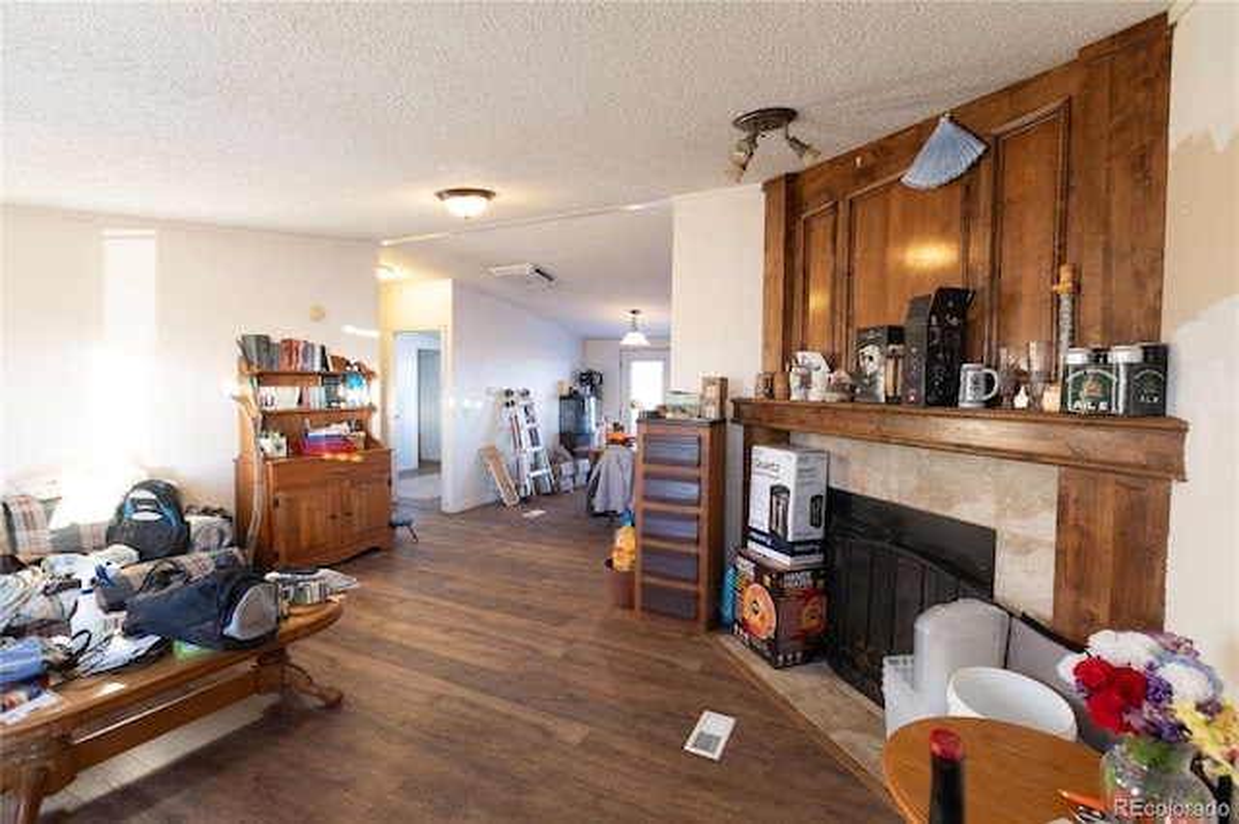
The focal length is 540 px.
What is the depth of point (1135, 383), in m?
1.47
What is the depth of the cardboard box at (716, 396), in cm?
336.5
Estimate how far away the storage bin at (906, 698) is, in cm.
208.8
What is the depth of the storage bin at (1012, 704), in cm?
165.9
